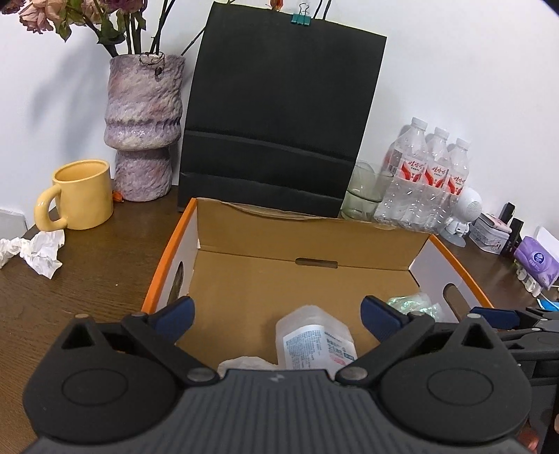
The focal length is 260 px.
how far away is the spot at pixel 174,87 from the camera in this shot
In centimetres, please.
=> 32.3 centimetres.
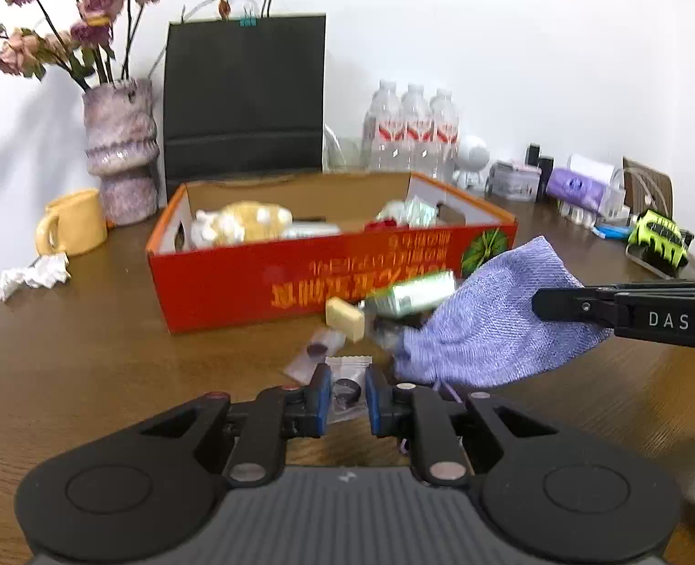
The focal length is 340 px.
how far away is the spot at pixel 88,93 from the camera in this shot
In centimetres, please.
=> 35.2 centimetres.
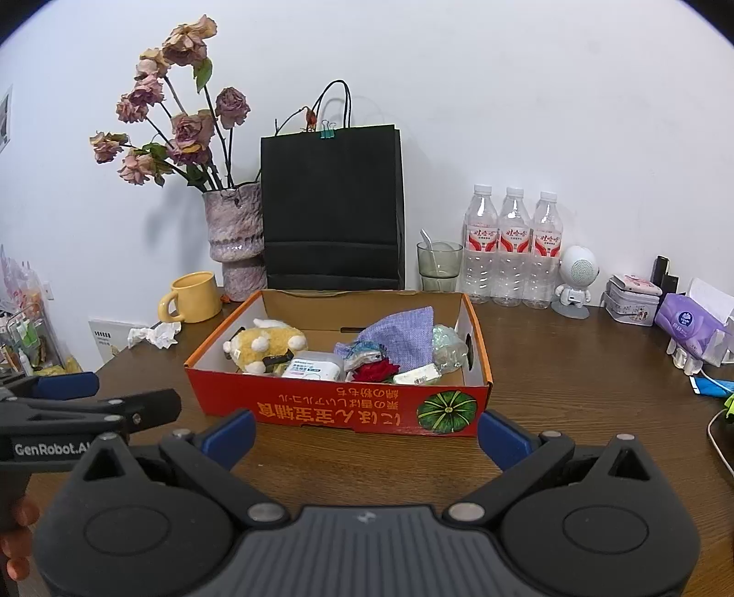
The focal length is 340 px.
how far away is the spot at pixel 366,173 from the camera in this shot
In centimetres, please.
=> 51.5 centimetres.
